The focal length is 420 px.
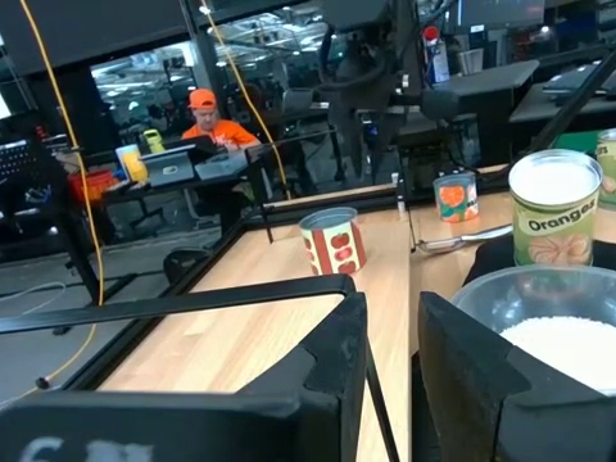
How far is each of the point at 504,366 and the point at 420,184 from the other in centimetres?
69.6

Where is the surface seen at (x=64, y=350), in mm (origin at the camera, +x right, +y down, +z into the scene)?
(-1456, 726, 2646)

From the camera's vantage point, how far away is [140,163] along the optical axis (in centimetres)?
242.0

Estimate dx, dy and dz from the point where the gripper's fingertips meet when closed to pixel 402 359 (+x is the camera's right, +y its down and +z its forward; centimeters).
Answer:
(4.7, 7.4, 18.9)

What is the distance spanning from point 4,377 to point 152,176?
1429mm

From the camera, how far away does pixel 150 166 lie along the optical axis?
2356 mm

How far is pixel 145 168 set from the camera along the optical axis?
2.383 meters

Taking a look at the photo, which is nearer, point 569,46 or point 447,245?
point 447,245

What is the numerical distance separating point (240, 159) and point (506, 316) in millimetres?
2092

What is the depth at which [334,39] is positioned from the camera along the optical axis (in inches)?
14.64

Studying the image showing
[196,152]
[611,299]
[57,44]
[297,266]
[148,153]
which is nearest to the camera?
[611,299]

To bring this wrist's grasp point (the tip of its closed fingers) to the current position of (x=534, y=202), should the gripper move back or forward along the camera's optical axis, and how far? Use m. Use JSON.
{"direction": "forward", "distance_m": 0.193}

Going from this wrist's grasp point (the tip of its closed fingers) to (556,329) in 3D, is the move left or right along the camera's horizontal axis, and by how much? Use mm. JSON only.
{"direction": "right", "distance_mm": 173}

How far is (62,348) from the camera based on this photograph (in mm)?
2696

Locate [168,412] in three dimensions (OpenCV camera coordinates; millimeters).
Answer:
(-12, 16, 36)

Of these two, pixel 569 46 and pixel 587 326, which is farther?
pixel 569 46

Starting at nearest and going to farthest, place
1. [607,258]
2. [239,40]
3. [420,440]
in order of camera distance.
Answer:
[420,440] < [607,258] < [239,40]

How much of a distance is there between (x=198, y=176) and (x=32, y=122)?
129.5 cm

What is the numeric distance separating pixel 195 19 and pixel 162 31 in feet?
1.335

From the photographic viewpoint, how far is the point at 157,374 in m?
0.449

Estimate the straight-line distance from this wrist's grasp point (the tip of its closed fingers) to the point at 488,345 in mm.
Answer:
38

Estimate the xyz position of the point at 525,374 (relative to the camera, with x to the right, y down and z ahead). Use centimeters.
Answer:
(3.4, 2.2, 6.0)

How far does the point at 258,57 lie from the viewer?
3.633m

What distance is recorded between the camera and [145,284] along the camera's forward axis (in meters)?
3.402

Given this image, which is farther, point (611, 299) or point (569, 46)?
point (569, 46)

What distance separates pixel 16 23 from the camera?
3671mm

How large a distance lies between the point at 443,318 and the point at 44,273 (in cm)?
487.2
